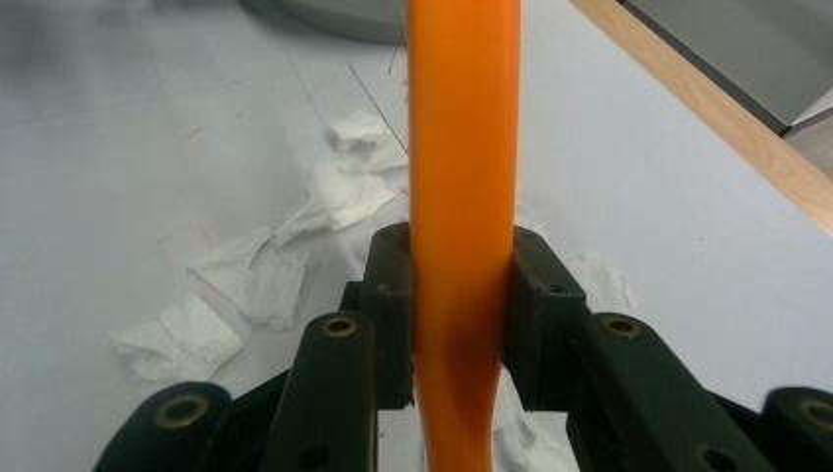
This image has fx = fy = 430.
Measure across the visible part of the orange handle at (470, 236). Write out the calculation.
Physical size: about 2.1 cm
Opposite edges: (411, 236), (511, 236)
Size in the image = 511 - 411 = 100 px
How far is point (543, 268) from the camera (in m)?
0.084
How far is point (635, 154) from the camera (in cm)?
32.3
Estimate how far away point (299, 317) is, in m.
0.217
